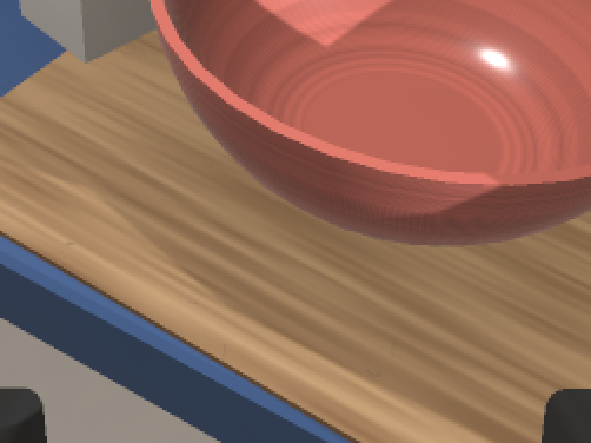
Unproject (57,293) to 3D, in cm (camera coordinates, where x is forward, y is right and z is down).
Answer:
(22.8, -5.6, 1.7)

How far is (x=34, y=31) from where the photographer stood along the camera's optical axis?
292 millimetres

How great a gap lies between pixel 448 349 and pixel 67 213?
0.10 m

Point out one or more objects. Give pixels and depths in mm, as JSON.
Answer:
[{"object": "bowl", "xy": [429, 41], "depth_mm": 289}]

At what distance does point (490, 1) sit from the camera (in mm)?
286

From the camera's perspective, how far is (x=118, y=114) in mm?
267

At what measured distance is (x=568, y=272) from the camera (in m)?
0.24

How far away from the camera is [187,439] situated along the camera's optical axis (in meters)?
1.23

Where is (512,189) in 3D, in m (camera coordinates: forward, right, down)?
(0.185, 0.042, -0.006)

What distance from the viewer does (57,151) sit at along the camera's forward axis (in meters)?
0.26

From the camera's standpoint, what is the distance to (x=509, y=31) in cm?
28.3

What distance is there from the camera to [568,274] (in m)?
0.24
